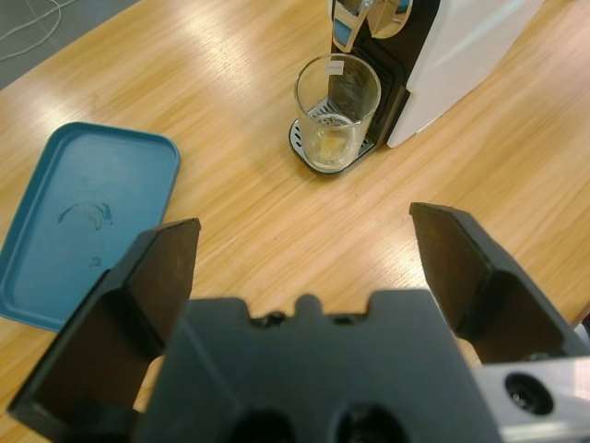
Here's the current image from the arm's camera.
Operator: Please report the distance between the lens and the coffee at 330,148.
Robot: about 26.5 centimetres
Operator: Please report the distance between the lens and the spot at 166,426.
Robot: about 3.8 centimetres
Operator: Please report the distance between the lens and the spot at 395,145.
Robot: about 32.4 centimetres
